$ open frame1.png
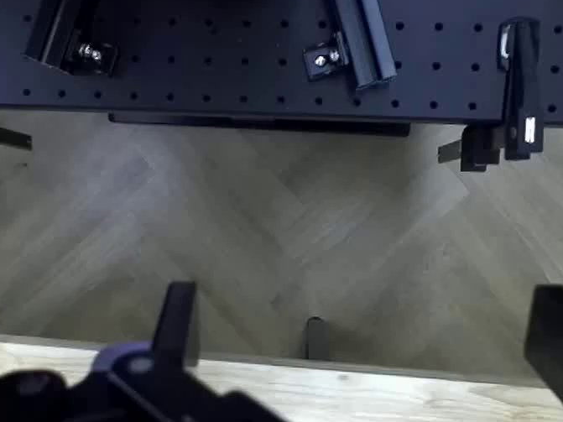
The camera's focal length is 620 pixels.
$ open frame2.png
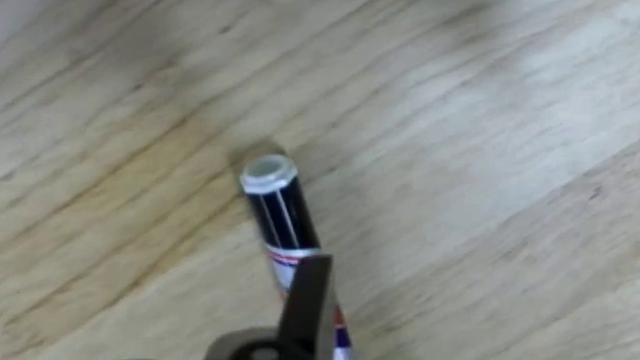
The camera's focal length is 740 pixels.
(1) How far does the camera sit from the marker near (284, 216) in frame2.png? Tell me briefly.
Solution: Roughly 21.3 cm from the viewpoint.
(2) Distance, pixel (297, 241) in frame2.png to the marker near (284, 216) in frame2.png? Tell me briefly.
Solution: roughly 0.9 cm
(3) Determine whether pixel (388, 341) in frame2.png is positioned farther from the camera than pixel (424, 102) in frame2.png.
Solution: Yes.
